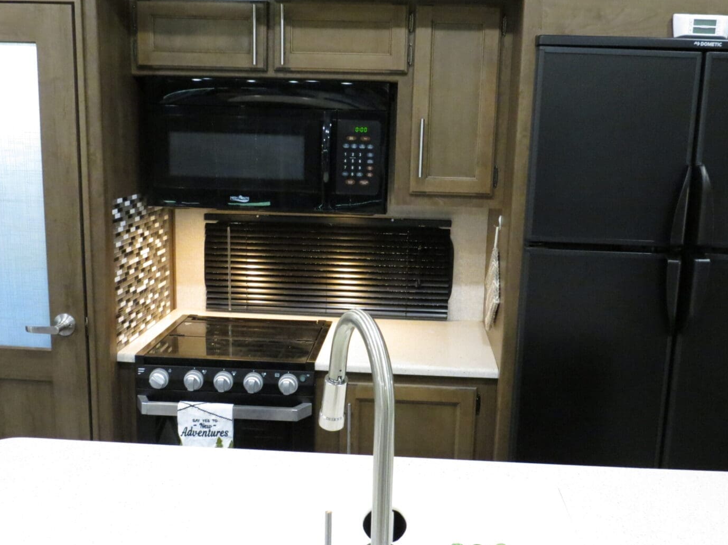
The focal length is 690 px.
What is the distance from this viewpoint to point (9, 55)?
85.2 inches

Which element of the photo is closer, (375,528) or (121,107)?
(375,528)

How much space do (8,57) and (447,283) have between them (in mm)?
1751

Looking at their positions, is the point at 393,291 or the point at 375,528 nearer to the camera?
the point at 375,528

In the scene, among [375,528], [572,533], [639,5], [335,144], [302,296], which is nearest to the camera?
[375,528]

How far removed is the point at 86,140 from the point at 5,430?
1044 mm

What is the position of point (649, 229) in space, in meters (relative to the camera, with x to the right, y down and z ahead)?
(0.87, -0.13, 2.09)

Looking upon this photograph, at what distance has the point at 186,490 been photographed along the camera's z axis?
1325mm

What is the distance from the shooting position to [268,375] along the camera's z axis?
7.46 feet

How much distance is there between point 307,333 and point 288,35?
107cm

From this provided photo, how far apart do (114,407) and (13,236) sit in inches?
26.1

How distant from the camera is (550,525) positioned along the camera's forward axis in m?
1.19

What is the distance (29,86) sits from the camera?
7.16 ft

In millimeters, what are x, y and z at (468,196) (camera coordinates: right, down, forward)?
(368, -267, 2406)

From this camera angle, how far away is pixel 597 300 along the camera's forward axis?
84.0 inches

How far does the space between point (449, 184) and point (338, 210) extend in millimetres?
403

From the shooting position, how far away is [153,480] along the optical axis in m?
1.36

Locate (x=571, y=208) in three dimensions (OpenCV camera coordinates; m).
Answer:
(0.64, -0.20, 2.09)

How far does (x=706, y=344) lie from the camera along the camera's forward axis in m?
2.13

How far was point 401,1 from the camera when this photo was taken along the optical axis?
7.53 feet

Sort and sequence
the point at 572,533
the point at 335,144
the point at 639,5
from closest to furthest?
the point at 572,533 < the point at 639,5 < the point at 335,144

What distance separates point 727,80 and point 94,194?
196 cm
